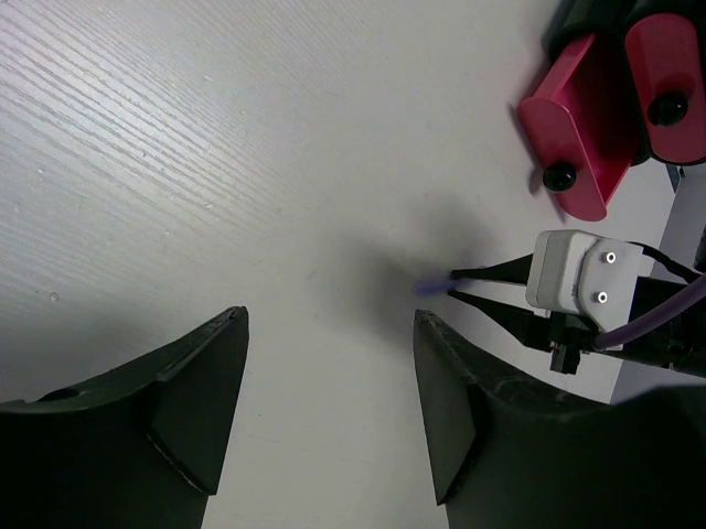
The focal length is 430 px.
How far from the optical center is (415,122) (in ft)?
1.066

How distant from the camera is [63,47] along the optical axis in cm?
18.5

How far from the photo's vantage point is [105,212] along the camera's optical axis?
0.673ft

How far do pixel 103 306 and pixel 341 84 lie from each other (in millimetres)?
192

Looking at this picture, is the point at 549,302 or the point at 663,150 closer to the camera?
the point at 549,302

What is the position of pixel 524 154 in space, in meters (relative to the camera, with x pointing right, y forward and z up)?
(0.178, 0.426, 0.113)

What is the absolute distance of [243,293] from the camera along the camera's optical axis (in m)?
0.257

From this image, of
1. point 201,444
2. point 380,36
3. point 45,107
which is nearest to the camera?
point 201,444

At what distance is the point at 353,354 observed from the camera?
1.051 feet

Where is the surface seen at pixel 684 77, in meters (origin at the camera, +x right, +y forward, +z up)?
(0.297, 0.376, 0.167)

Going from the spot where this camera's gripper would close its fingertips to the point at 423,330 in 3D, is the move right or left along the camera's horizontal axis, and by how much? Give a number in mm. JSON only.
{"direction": "right", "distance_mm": 28}

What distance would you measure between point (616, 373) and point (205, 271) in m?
0.710

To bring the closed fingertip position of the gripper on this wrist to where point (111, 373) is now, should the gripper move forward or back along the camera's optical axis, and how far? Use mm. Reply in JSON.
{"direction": "back", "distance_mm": 60}

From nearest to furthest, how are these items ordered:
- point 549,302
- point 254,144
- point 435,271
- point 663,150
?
point 549,302
point 254,144
point 435,271
point 663,150

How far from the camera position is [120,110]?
20.2 cm

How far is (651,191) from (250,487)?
723 millimetres

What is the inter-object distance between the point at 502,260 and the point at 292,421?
0.260 meters

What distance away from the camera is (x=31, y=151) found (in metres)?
0.184

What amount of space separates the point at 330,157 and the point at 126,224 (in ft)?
0.429

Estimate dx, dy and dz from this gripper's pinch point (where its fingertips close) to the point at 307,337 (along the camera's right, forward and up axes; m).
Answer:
(-0.020, 0.142, -0.030)

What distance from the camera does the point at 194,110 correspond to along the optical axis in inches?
8.80

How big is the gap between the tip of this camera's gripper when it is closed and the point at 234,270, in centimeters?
11.8

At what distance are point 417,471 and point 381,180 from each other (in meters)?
0.265

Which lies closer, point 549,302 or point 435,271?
point 549,302

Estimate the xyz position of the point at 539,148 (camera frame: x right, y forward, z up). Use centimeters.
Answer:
(19.4, 42.8, 12.0)

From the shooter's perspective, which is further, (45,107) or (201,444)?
(45,107)

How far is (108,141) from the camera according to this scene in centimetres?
20.1
